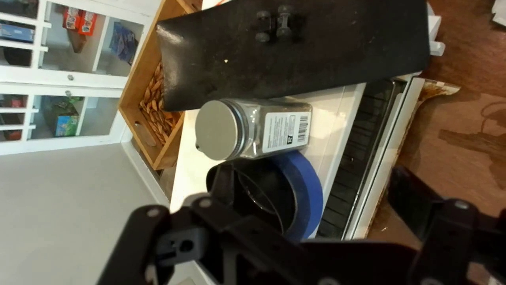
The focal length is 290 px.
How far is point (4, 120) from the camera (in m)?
1.70
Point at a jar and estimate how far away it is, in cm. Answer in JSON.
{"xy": [252, 129], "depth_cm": 20.6}
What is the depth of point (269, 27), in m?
0.26
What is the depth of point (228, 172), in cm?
14.3
